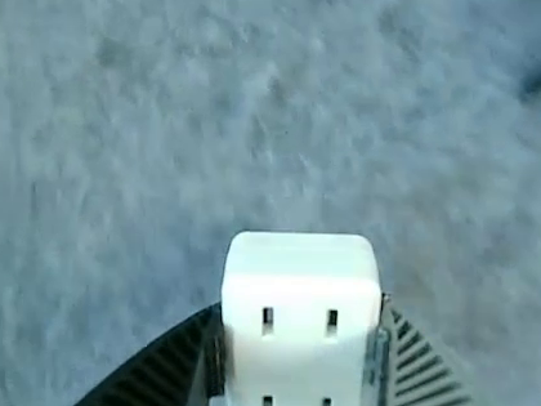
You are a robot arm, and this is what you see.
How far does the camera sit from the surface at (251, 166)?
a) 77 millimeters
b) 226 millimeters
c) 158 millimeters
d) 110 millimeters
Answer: c
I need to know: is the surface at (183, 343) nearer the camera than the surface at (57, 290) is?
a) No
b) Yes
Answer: b
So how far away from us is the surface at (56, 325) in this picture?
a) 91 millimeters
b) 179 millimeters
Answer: b
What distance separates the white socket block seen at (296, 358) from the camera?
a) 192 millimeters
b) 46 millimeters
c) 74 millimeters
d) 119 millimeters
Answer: d
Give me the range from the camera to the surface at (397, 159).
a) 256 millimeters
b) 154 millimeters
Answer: b
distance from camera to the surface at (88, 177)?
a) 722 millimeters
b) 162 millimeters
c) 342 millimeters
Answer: b
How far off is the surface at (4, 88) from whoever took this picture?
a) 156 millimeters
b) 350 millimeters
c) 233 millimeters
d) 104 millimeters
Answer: a
